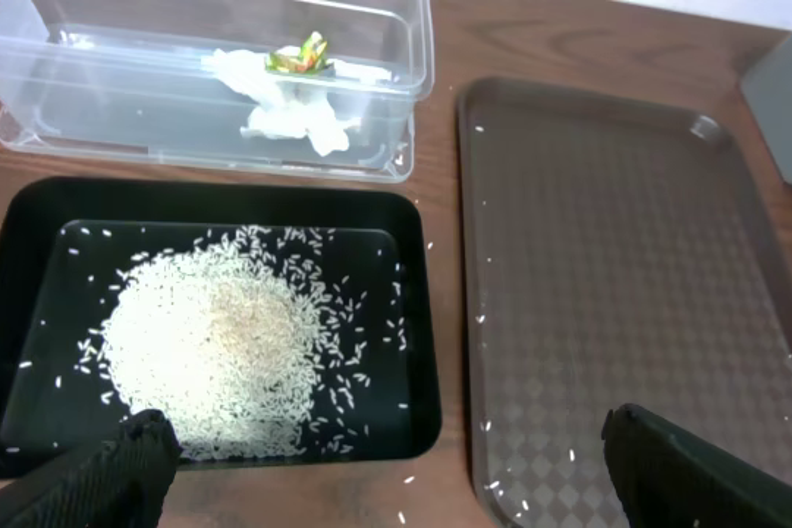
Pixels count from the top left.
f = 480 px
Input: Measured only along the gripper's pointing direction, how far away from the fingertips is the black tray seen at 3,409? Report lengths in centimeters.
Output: 14.3
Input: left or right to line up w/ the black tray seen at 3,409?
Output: left
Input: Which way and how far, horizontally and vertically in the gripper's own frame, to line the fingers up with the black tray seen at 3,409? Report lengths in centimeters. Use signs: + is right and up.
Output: (-22.8, -12.9)
